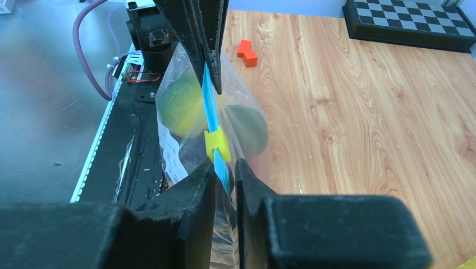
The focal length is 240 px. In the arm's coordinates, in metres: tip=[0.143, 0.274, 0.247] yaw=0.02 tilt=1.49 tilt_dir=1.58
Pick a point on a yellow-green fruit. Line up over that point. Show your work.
Yellow-green fruit: at (181, 103)
Going straight down, the gripper lands at: (226, 162)
Gap right in the picture: about -0.042 m
Gap up in the picture: about 0.084 m
Picture right, in the arm's axes = (cos(yaw), sin(yaw)) = (cos(0.02), sin(0.02)) = (1.000, 0.020)
Picture up, in the arm's axes = (-sin(yaw), cos(yaw)) = (-0.020, 1.000)
Move = gap right * picture right + gap up * picture up = -0.042 * (1.000, 0.020) + 0.084 * (-0.020, 1.000) = (-0.044, 0.083) m
Goal = tip + move = (0.143, 0.274) + (-0.044, 0.083) = (0.099, 0.357) m
Distance to move = sqrt((-0.044)^2 + 0.083^2) = 0.094 m
Lined up before the move (within 0.02 m)? 0.094 >= 0.02, so no
